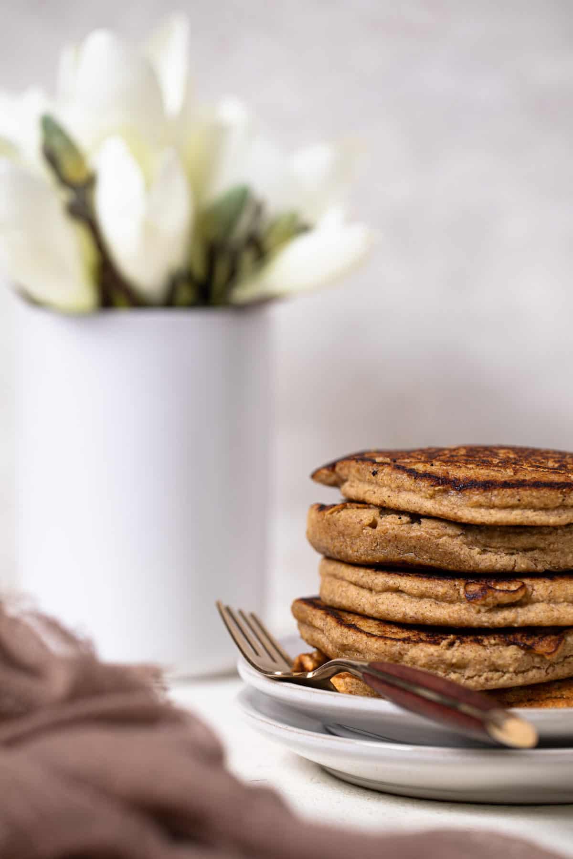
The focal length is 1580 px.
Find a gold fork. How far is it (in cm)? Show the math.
Pixel: (384, 684)
Opposite edges: (229, 632), (536, 735)
Apparent size = sqrt((536 - 229)**2 + (735 - 632)**2) = 324 px
Physical size ~ 10.5 cm
Depth = focal length * physical size / apparent size = 1580 * 10.5 / 324 = 51.2 cm
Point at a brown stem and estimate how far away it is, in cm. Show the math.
Pixel: (106, 262)
Opposite edges: (75, 187), (128, 306)
Apparent size = sqrt((128 - 75)**2 + (306 - 187)**2) = 130 px
Physical size ~ 5.9 cm
Depth = focal length * physical size / apparent size = 1580 * 5.9 / 130 = 71.7 cm
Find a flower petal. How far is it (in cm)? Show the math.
Pixel: (143, 216)
Opposite edges: (119, 137), (161, 299)
Apparent size = sqrt((161 - 119)**2 + (299 - 137)**2) = 167 px
Physical size ~ 7.3 cm
Depth = focal length * physical size / apparent size = 1580 * 7.3 / 167 = 69.1 cm
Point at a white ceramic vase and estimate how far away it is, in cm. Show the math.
Pixel: (143, 476)
Opposite edges: (138, 311), (153, 661)
Apparent size = sqrt((153 - 138)**2 + (661 - 311)**2) = 350 px
Physical size ~ 16.1 cm
Depth = focal length * physical size / apparent size = 1580 * 16.1 / 350 = 72.7 cm
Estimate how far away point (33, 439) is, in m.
0.732
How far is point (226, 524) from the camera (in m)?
0.735
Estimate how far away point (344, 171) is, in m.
0.753
